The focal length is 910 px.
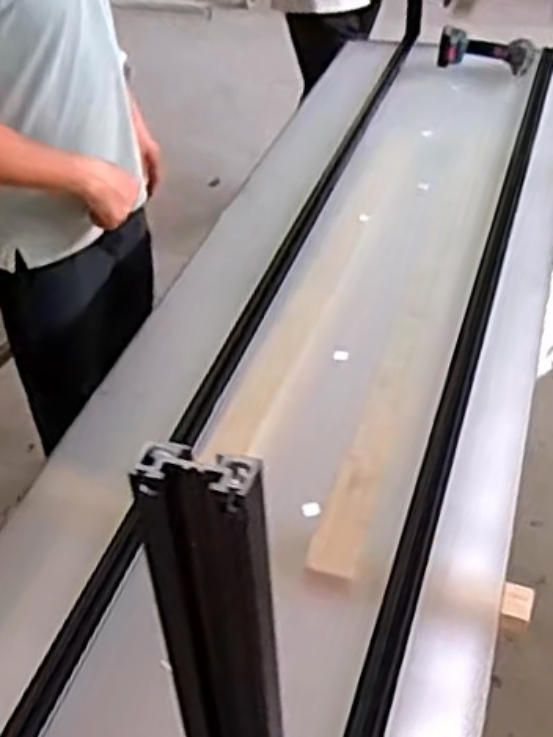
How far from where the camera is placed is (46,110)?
4.815 ft

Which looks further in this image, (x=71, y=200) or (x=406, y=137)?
(x=406, y=137)

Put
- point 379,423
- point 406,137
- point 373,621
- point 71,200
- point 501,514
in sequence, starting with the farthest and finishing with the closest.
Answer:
point 406,137
point 71,200
point 379,423
point 501,514
point 373,621

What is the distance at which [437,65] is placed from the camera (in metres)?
2.251

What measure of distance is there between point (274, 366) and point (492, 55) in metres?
1.329

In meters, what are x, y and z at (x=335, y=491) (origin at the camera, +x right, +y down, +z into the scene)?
(0.073, 0.152, 1.116)

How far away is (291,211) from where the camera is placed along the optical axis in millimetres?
1664

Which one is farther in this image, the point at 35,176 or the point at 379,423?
the point at 35,176

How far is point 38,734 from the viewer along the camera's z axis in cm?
85.2

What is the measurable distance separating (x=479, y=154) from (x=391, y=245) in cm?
38.1

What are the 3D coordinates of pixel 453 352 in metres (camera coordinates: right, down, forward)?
(0.252, -0.022, 1.301)

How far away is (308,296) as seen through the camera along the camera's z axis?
144.2 cm

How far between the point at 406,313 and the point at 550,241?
1.071ft

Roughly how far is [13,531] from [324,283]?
25.95 inches

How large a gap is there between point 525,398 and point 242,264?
0.524m

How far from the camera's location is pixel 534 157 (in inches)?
69.87

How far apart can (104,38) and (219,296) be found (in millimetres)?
467

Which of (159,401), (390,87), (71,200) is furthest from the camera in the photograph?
(390,87)

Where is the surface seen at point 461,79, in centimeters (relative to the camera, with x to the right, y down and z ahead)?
(43.0, -66.9, 216.6)

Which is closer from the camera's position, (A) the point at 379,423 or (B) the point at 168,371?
(A) the point at 379,423

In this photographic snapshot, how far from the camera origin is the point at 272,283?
4.831 ft

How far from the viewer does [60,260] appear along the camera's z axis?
1620 mm

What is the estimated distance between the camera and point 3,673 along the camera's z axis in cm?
91.2
